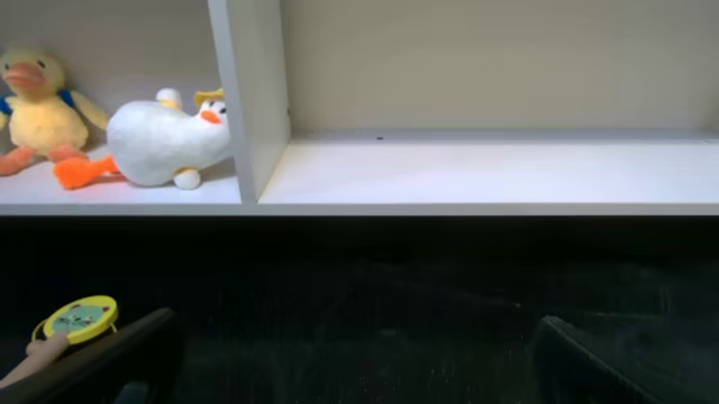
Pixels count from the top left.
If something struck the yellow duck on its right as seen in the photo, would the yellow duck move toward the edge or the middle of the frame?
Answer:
The edge
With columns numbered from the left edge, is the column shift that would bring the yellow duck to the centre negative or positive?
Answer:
Positive
